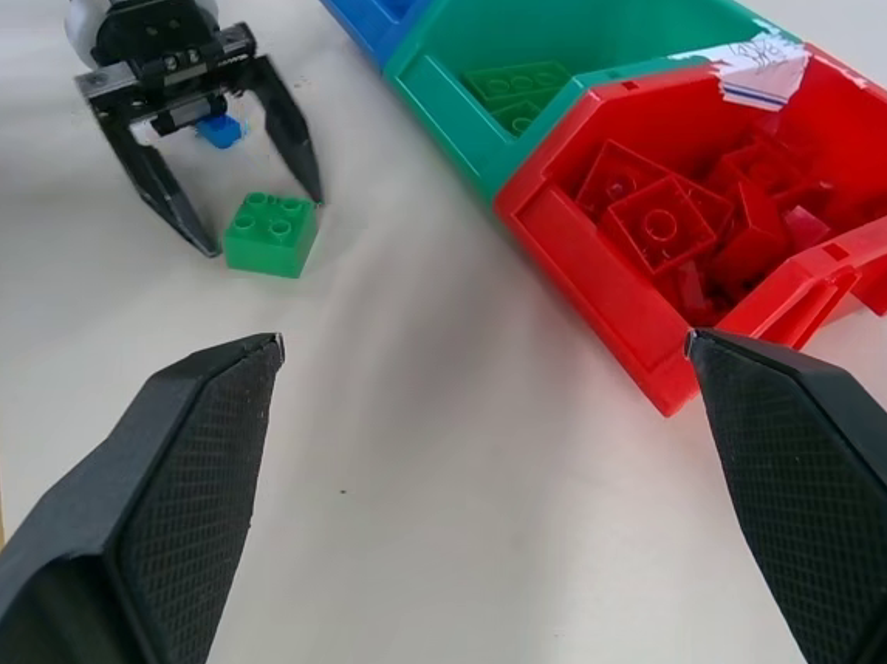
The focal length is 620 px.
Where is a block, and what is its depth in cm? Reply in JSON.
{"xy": [273, 231], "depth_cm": 25.7}
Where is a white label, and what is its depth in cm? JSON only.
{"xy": [759, 59], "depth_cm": 28.6}
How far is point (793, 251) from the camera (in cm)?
26.0
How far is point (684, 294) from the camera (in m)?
0.24
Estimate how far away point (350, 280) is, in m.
0.27
